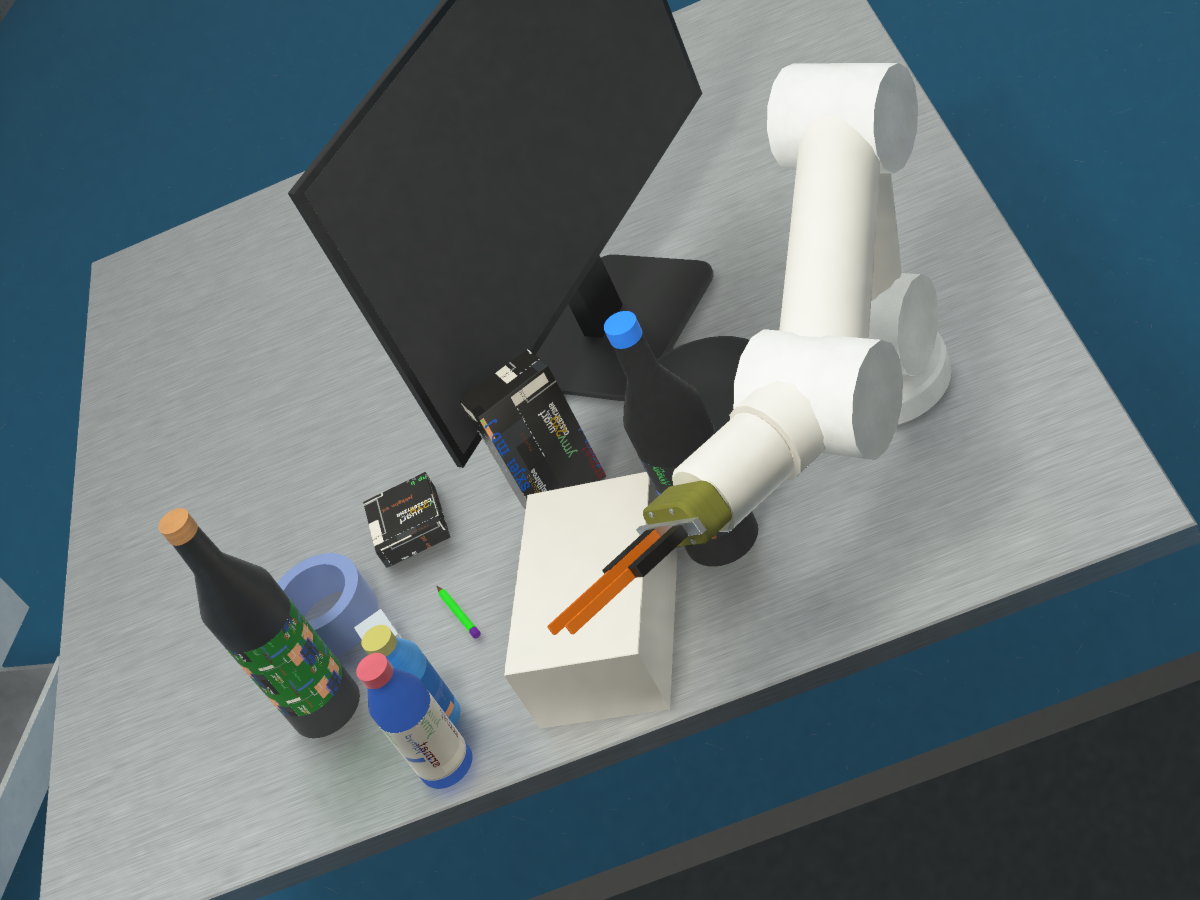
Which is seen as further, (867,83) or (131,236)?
(131,236)

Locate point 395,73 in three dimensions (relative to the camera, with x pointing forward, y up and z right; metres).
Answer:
(1.565, 0.352, -0.191)

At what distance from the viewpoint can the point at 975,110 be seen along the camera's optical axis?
3.181 meters

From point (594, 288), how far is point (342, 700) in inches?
21.71

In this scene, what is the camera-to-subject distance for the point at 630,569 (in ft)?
4.213

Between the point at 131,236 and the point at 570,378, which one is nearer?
the point at 570,378

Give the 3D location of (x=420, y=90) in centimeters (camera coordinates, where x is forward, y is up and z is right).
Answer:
(159.7, 34.3, -17.1)

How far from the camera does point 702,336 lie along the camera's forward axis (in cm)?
188.3

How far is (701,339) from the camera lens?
1.819 metres

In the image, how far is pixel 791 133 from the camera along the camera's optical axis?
1.550 metres

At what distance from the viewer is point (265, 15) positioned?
4.530 m

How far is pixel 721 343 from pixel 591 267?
0.186m

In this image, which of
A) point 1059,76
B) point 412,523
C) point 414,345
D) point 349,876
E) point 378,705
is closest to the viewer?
point 378,705

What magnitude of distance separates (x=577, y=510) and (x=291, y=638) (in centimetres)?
30.0

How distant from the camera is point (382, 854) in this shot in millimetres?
2497

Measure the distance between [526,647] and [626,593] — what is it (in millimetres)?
104

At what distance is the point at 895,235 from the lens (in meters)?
1.610

